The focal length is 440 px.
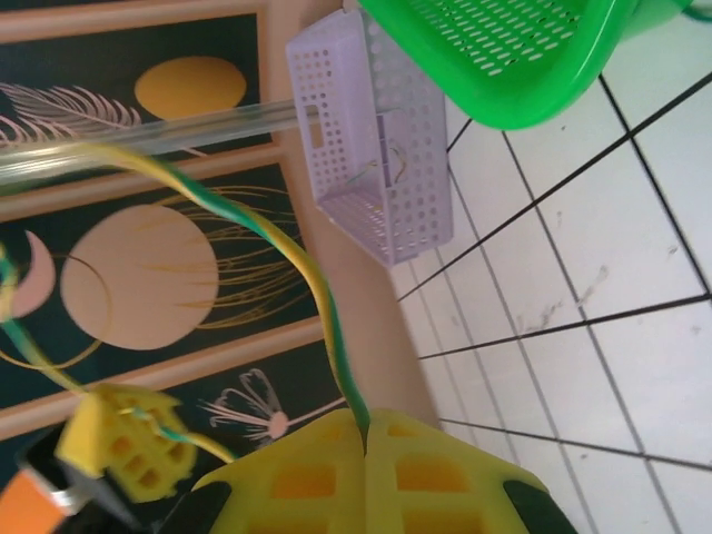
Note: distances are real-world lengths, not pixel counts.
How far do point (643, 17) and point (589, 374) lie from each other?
0.251 meters

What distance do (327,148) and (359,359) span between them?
365mm

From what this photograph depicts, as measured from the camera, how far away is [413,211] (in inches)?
17.90

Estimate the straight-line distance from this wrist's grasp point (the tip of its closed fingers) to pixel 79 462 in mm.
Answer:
187

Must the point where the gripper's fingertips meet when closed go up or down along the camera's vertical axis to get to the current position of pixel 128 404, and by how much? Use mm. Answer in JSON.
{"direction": "down", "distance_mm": 33}

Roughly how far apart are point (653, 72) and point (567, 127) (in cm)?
6.6

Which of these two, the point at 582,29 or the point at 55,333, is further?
the point at 55,333

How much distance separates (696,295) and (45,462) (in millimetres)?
398

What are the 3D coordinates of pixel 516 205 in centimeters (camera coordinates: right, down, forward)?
(13.7, -5.6, 37.2)

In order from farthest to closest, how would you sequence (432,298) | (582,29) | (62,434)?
1. (432,298)
2. (62,434)
3. (582,29)

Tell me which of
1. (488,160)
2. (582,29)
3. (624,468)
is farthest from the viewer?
(488,160)

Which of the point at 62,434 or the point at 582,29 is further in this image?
the point at 62,434

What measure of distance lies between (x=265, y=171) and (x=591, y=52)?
0.744 metres

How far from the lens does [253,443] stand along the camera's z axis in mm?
276

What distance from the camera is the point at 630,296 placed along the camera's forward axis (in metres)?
0.285

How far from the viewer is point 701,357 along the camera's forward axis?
249 mm

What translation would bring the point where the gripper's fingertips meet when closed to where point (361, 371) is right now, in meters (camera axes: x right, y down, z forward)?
(0.007, 0.140, 0.679)

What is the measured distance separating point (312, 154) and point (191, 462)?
22.11 inches

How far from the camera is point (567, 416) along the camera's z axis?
38.2cm

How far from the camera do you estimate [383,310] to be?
798 millimetres

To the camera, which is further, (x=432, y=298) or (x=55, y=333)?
(x=55, y=333)

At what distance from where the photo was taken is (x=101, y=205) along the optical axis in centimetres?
77.1

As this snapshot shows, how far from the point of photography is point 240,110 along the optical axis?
82.9cm

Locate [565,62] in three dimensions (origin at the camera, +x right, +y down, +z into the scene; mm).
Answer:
(80, -79, 166)

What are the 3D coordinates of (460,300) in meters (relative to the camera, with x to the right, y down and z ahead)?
(0.123, 0.035, 0.519)

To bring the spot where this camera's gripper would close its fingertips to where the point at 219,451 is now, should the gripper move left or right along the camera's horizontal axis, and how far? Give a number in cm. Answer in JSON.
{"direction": "left", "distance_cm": 8.0}

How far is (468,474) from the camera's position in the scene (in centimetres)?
6.6
